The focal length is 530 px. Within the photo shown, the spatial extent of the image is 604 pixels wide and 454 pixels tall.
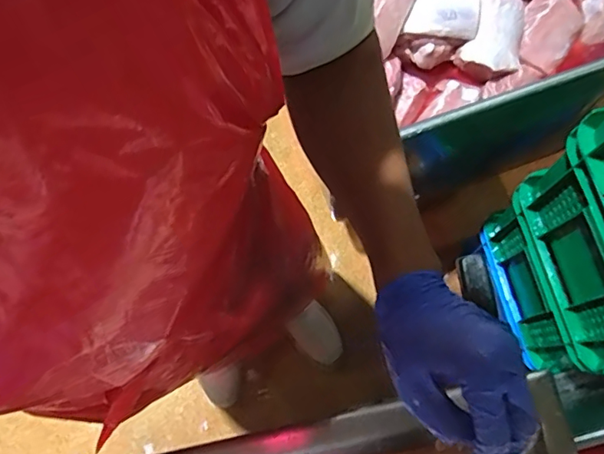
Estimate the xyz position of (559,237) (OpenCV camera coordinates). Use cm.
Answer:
(45.1, 1.9, 89.1)

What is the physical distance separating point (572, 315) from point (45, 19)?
0.93 metres

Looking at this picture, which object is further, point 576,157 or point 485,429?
point 576,157

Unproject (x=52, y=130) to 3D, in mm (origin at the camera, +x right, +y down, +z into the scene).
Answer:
(-83, -32, 180)

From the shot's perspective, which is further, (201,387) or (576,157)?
(201,387)

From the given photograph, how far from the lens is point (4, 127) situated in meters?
0.17

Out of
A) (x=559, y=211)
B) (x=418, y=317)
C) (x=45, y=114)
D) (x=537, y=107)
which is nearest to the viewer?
(x=45, y=114)

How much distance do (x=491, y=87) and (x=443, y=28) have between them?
147mm

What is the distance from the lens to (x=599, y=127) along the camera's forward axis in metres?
0.68

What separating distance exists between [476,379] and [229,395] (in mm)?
1174

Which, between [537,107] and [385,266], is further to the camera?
[537,107]

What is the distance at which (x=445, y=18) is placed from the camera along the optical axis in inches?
34.43

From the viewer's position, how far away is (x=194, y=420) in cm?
138.7

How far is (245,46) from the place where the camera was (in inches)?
8.07

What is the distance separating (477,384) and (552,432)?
278 millimetres

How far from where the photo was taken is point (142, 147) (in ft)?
0.64

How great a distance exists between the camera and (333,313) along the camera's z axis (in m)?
1.42

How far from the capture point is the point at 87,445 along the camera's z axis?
137.3 centimetres

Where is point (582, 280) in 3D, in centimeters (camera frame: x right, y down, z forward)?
(45.8, 8.6, 83.6)

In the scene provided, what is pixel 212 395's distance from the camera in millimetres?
1386

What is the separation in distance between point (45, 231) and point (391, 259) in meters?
0.24

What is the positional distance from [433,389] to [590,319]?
2.144ft

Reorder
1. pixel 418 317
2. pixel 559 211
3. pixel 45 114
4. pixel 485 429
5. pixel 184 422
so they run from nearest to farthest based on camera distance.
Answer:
pixel 45 114 → pixel 485 429 → pixel 418 317 → pixel 559 211 → pixel 184 422
